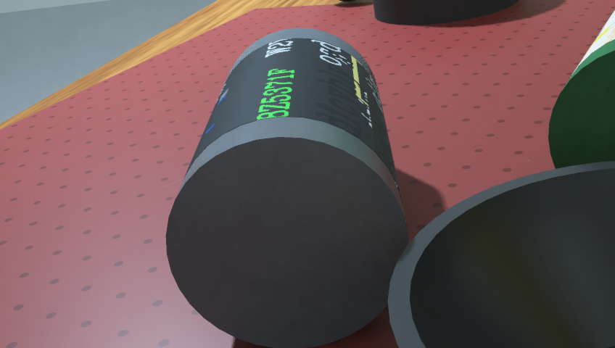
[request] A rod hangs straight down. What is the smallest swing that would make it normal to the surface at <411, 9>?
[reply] about 90°
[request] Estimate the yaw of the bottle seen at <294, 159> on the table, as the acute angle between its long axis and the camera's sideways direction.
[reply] about 89°
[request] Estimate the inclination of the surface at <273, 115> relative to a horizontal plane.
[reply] about 2°
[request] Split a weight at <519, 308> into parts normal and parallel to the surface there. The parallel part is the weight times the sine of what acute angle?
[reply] about 44°
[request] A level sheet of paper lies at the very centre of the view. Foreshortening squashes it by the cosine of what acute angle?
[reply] about 66°
